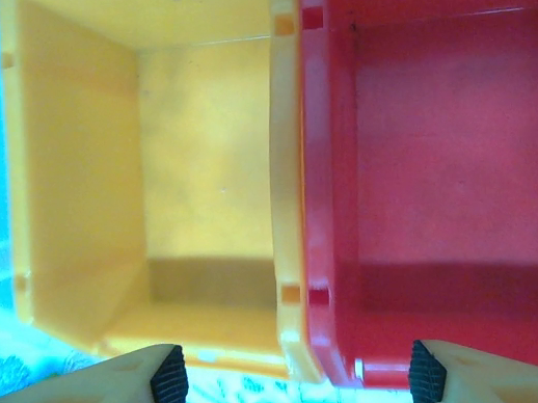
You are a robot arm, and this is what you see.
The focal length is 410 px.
Want the red bin at (466, 144) closer to the image centre? Push it from which side, left or right?
A) left
B) right
B)

If the red bin at (466, 144) were pushed a little toward the left edge of the frame, would it get farther from the centre?
A) no
B) yes
A)

